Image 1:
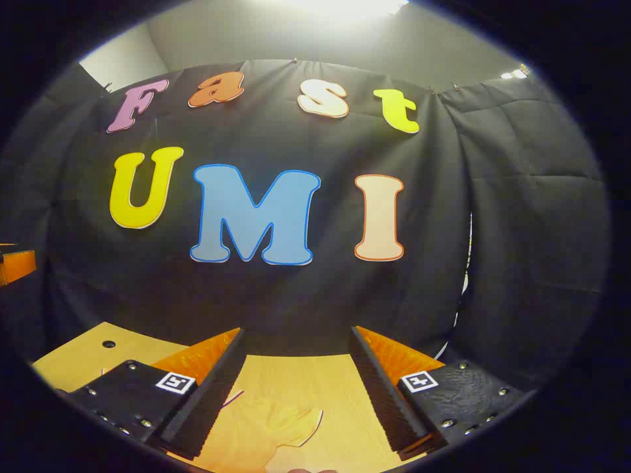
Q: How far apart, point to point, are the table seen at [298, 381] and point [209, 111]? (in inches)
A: 43.6 in
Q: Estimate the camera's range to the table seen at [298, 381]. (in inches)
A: 18.5 in
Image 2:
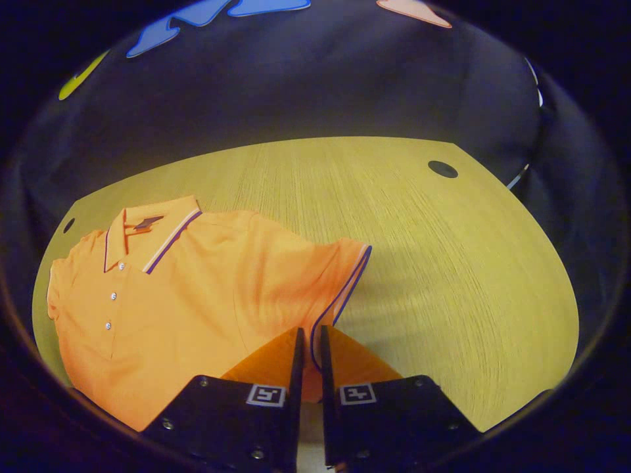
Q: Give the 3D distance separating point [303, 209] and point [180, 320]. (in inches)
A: 7.5 in
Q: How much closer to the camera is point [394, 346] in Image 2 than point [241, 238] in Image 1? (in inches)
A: 18.0 in
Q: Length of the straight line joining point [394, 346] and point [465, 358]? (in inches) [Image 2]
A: 2.9 in
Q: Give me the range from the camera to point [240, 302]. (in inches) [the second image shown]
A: 6.5 in
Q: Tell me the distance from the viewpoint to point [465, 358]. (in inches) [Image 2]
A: 4.6 in
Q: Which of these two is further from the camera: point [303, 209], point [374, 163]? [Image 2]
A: point [374, 163]
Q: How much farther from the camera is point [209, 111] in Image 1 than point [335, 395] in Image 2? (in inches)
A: 21.6 in
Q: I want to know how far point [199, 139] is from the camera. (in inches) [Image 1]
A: 23.4 in
